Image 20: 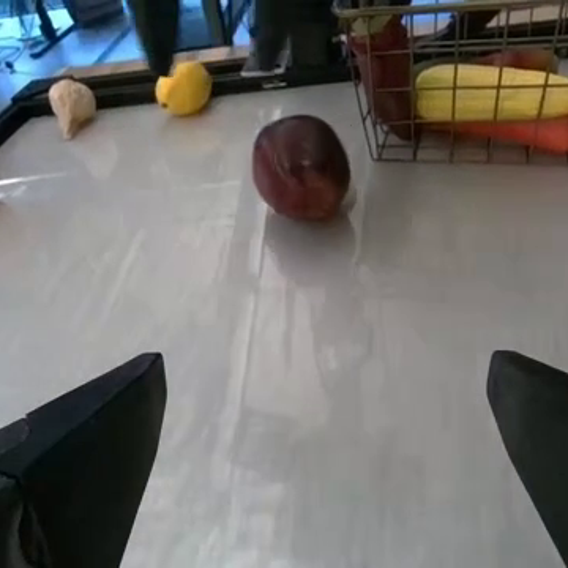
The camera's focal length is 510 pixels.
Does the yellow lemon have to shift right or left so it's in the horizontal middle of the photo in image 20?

Right.

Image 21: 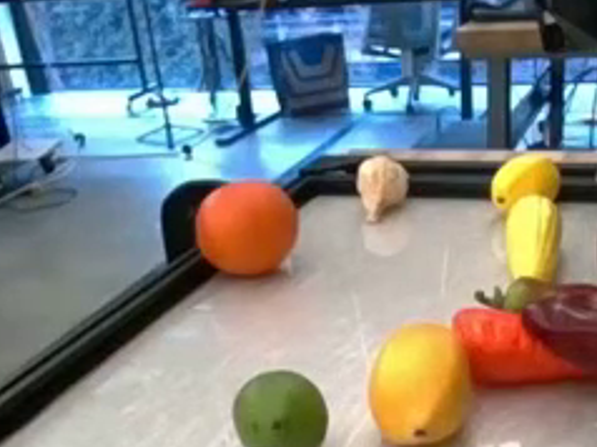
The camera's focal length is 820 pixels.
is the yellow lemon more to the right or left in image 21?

Right.

